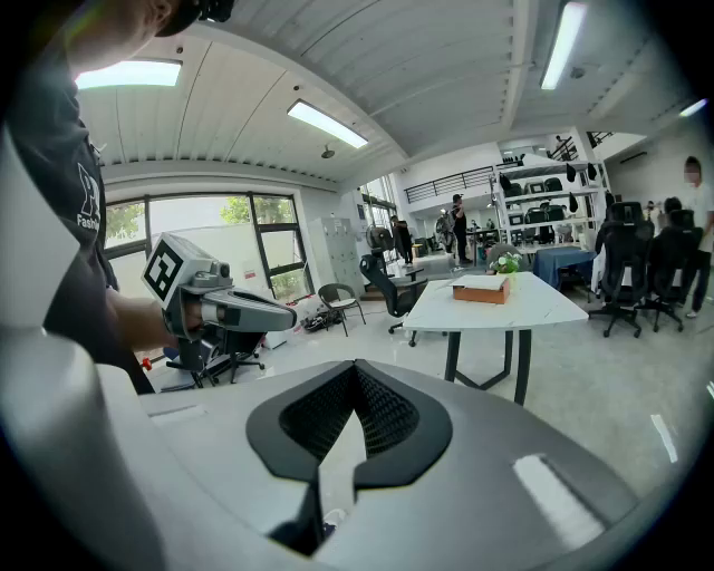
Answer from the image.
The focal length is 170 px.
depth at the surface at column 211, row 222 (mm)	2071
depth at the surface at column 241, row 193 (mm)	2410
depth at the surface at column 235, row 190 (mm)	2282
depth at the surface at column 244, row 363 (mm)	1704
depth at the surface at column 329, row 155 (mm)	2019
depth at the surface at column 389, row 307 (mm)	1821
